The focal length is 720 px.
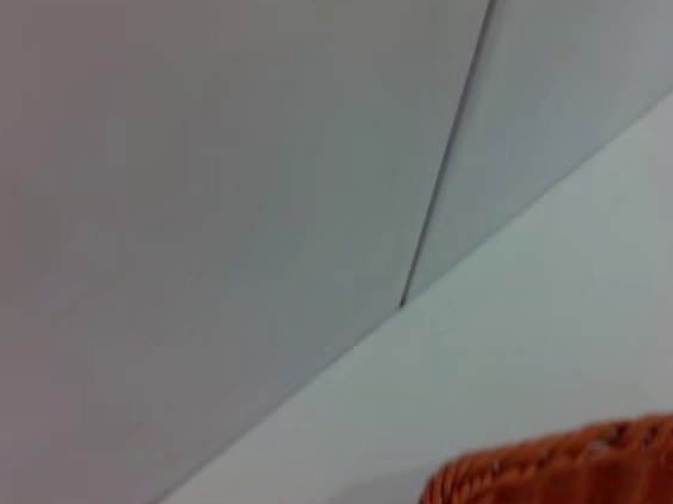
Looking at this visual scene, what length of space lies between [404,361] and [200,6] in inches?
10.50

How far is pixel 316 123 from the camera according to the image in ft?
0.803

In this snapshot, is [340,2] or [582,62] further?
[582,62]

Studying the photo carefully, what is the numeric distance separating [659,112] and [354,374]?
382 mm

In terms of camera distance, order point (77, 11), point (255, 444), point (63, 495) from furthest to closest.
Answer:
point (255, 444) → point (63, 495) → point (77, 11)

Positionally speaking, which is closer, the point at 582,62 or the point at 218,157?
the point at 218,157

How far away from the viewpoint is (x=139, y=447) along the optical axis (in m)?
0.290

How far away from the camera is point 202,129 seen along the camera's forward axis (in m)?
0.205

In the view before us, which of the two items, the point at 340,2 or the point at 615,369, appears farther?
the point at 615,369

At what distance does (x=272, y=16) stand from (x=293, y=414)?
231mm

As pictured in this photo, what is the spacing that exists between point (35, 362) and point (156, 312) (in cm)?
4.1

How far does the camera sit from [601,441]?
0.790 feet

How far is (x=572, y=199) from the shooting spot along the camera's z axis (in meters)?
0.516

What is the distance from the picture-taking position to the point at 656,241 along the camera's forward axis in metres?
0.495

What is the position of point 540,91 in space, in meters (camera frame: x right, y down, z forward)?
(0.107, -0.084, 0.380)

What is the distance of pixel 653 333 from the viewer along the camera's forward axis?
437 mm

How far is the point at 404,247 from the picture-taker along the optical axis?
36.9 cm

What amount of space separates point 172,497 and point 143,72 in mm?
228

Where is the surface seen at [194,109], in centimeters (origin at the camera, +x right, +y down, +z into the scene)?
(-3.9, -3.9, 19.8)

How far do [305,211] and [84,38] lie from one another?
125 millimetres

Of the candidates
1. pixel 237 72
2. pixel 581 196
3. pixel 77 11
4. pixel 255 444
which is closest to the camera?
pixel 77 11

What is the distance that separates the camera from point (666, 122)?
59.7 cm

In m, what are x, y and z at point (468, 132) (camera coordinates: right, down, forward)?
(0.062, -0.057, 0.343)
